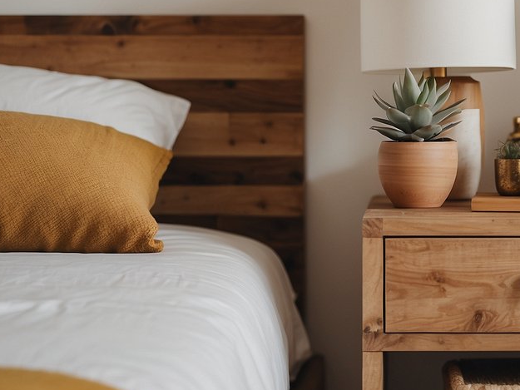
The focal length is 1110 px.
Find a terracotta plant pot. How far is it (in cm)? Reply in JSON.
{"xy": [418, 172], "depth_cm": 161.2}
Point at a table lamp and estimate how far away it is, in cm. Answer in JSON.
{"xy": [439, 9], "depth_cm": 164.9}
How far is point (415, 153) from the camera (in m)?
1.609
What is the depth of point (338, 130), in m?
1.956
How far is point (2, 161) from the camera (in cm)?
153.4
